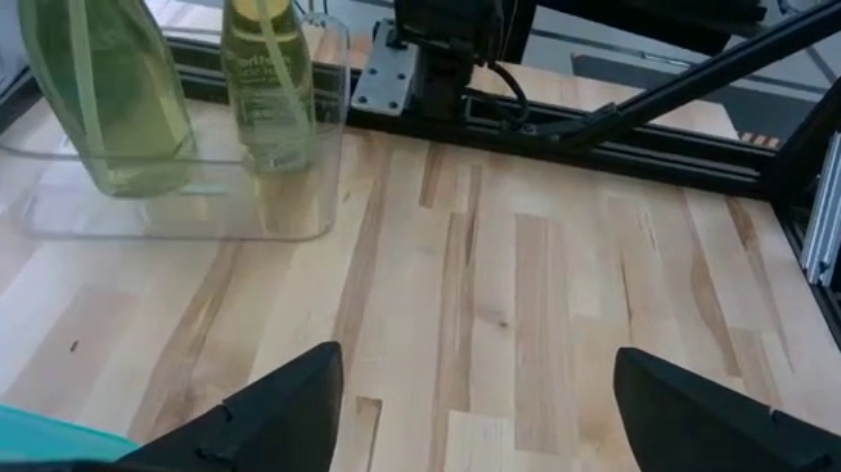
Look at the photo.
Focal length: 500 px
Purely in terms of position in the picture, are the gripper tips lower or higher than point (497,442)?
higher

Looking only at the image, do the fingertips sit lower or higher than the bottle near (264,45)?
lower

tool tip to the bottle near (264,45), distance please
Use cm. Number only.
32.6

